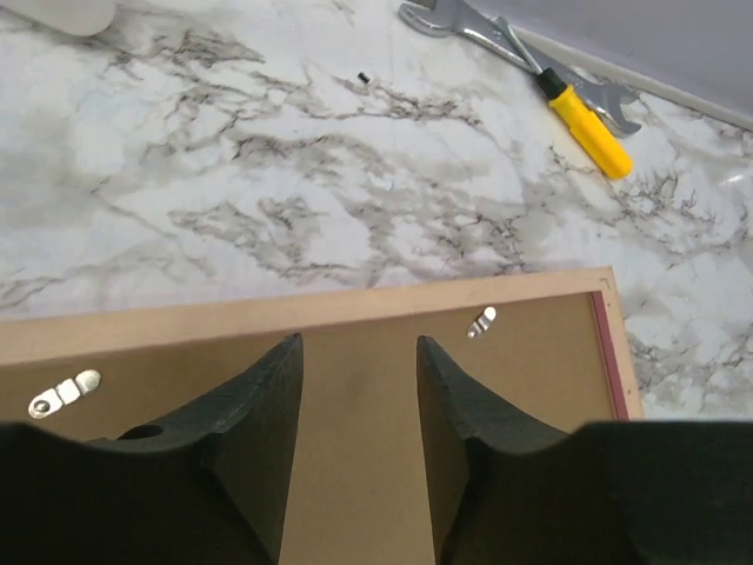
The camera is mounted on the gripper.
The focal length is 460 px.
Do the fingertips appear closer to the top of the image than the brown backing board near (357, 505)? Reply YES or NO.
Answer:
YES
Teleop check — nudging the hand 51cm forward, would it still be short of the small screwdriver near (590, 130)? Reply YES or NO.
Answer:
NO
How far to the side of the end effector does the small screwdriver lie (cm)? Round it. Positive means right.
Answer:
+16
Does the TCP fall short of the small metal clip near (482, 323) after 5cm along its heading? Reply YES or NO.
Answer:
YES
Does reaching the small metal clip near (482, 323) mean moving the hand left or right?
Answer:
right
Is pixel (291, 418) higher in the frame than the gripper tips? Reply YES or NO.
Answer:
NO
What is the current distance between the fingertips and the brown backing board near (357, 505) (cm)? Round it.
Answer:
10
